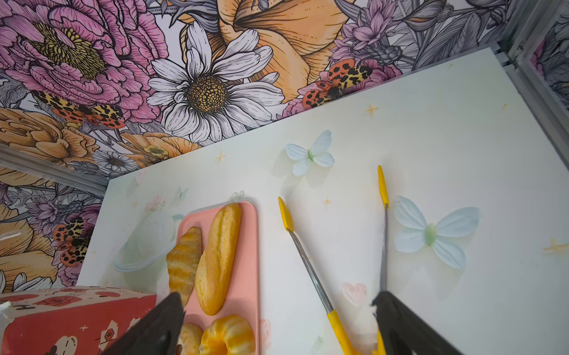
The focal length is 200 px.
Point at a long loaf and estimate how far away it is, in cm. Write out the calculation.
Location: (216, 260)
Edges: (202, 255), (233, 261)
Size in the image = sqrt((233 - 202)^2 + (261 - 255)^2) = 32 px
True size ≈ 6.3 cm
Distance = focal length * true size / size in the image = 200 * 6.3 / 32 = 39.4 cm
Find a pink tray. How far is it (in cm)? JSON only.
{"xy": [241, 298], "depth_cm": 37.5}
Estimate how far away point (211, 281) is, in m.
0.365
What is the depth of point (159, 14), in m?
0.309
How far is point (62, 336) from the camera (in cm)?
28.6
